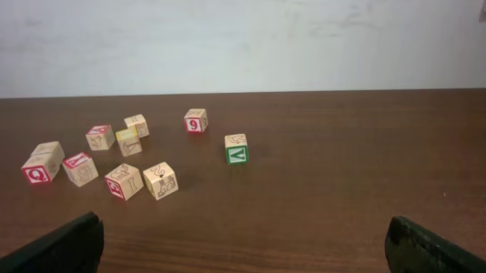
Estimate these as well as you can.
### Robot, how far forward along the gripper's axis is the block near x=159, y=177 from your fingertips?
Approximately 0.222 meters

### How far is the block near x=159, y=177 displaced sideways from the gripper fingers?
0.102 meters to the left

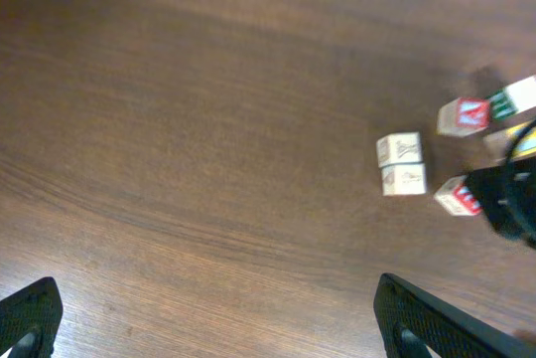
### Robot, how far forward along the gripper's axis is the block near x=403, y=175 from your fingertips?
Approximately 0.225 meters

### How far is the block near x=403, y=175 displaced sideways from the gripper fingers?
0.187 meters to the right

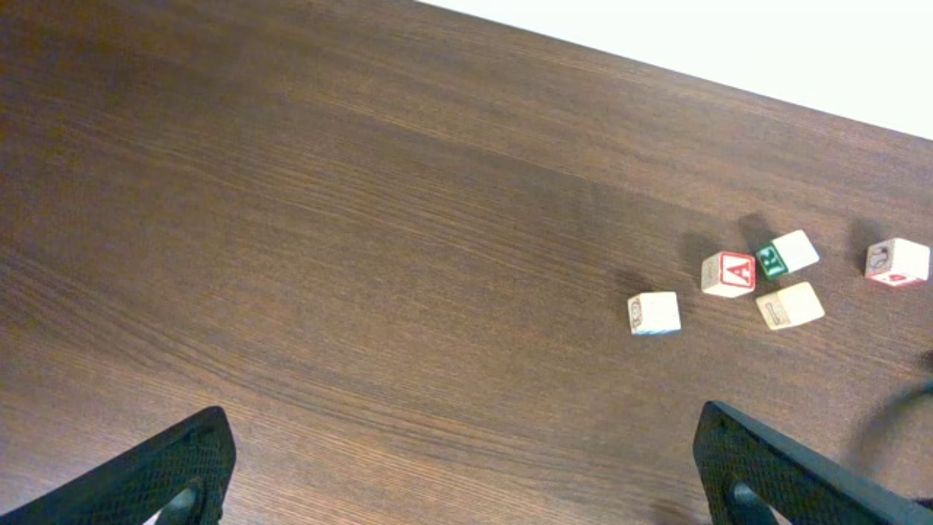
### Robot, how far forward along the gripper's axis is the block near x=789, y=306 from your fingertips?
Approximately 0.263 meters

### How far is the block near x=789, y=306 displaced sideways from the gripper fingers?
0.266 meters to the right

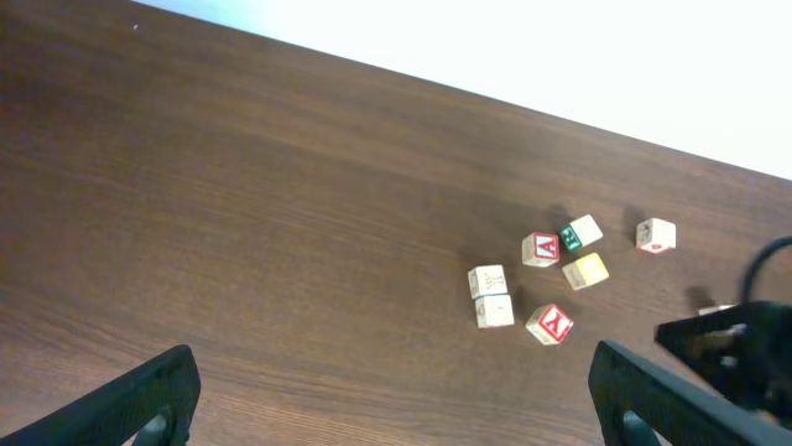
### Robot, how far forward along the gripper's axis is the block near x=584, y=271 from your fingertips?
Approximately 0.307 meters

### How far is the block near x=584, y=271 displaced sideways from the gripper fingers?
0.209 meters to the right

